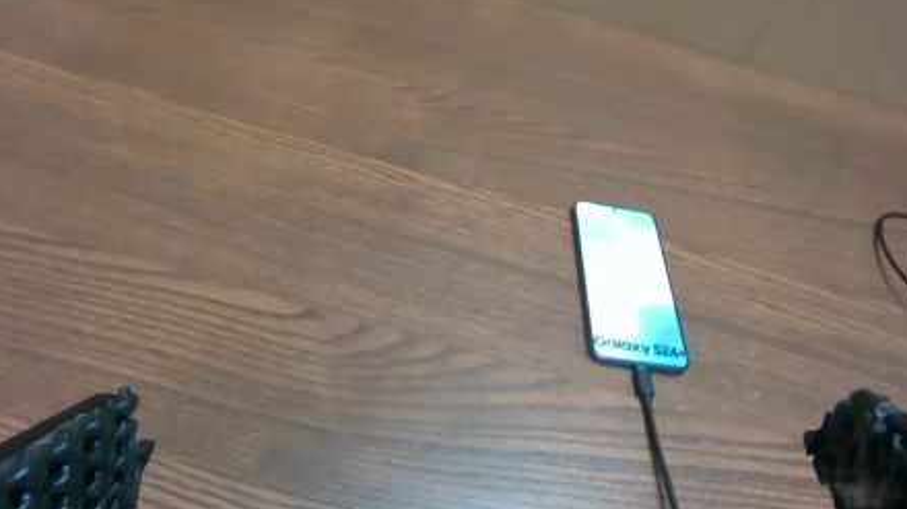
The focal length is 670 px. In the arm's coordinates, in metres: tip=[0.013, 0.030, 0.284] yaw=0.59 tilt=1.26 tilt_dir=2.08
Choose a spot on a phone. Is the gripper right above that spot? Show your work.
Phone: pixel (633, 318)
Spot straight below the gripper: below the picture
Error right in the picture ≈ 0.213 m
Error up in the picture ≈ 0.252 m
Picture right, in the arm's axes = (cos(yaw), sin(yaw)) = (cos(0.59), sin(0.59)) = (0.831, 0.556)
Picture up, in the arm's axes = (-sin(yaw), cos(yaw)) = (-0.556, 0.831)
Move = error right * picture right + error up * picture up = 0.213 * (0.831, 0.556) + 0.252 * (-0.556, 0.831) = (0.037, 0.328) m
Target = tip + move = (0.013, 0.030) + (0.037, 0.328) = (0.050, 0.358) m
Length of the move = sqrt(0.037^2 + 0.328^2) = 0.330 m
Lined up (within 0.02 m)? 0.330 >= 0.02, so no
